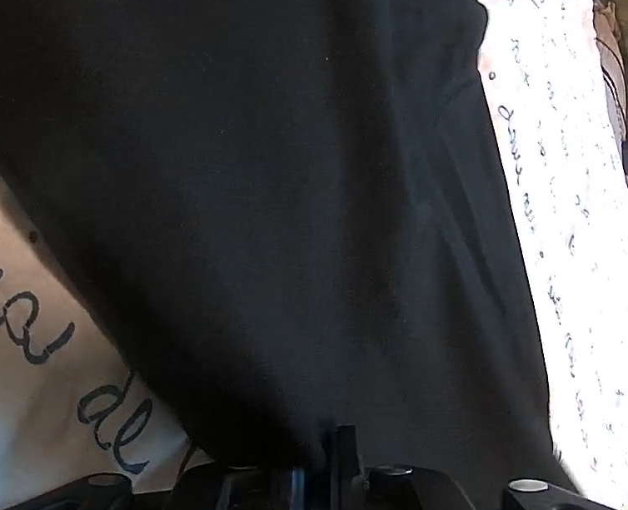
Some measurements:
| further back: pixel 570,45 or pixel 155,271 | pixel 570,45 |
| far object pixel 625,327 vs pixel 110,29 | pixel 625,327 |
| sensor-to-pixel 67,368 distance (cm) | 10.6 |
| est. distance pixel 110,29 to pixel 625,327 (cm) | 73.0 |
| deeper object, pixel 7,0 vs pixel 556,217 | pixel 556,217 |
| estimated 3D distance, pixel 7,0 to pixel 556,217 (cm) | 39.8 |
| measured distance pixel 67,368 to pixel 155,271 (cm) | 2.5 |
